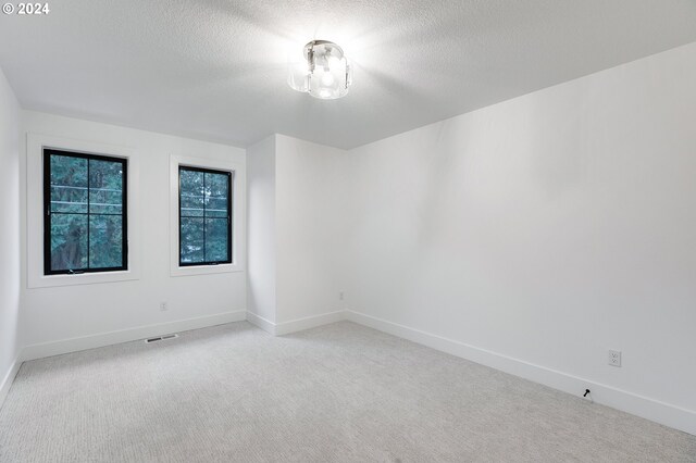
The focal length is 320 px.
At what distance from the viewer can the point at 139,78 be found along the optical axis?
2.45 metres

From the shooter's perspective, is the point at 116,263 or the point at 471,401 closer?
the point at 471,401

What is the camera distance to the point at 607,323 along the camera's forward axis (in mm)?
2346

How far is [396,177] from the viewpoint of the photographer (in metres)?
3.92

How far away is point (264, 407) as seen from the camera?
231 cm

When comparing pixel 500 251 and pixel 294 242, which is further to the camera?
pixel 294 242

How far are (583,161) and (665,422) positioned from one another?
72.6 inches

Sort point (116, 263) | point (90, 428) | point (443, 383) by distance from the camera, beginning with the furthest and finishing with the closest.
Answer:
1. point (116, 263)
2. point (443, 383)
3. point (90, 428)

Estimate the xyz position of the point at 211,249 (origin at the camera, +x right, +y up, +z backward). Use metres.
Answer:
(-1.86, -0.24, -4.35)

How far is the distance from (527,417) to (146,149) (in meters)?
4.49

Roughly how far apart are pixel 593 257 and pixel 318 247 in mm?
2973

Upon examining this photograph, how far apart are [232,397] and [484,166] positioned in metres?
2.95

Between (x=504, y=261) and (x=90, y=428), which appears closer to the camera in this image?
(x=90, y=428)

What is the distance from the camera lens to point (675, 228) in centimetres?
208

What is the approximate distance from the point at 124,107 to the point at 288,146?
1685 millimetres

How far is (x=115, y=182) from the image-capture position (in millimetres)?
3650

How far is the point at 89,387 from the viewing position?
256cm

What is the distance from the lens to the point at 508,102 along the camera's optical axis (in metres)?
2.87

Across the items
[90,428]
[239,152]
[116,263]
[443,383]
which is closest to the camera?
[90,428]

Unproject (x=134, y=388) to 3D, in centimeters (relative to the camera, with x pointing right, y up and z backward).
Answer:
(-171, -125, -255)

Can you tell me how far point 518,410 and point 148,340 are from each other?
3.74 meters

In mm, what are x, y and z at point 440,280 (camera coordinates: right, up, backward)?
(995, -529, -3420)

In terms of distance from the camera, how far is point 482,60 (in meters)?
2.22
